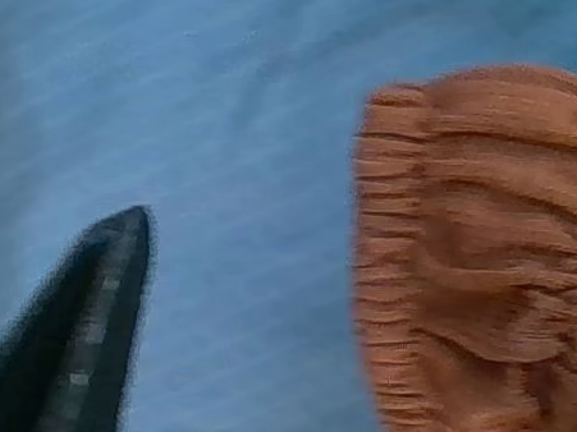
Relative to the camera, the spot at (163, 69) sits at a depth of 224 mm.
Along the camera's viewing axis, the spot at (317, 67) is 225 mm out.
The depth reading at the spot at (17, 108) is 228 mm.
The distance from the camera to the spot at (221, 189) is 227 mm.
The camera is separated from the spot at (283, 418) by 234 mm.
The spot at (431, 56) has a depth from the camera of 226 mm.
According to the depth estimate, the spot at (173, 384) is 232 mm from the camera.
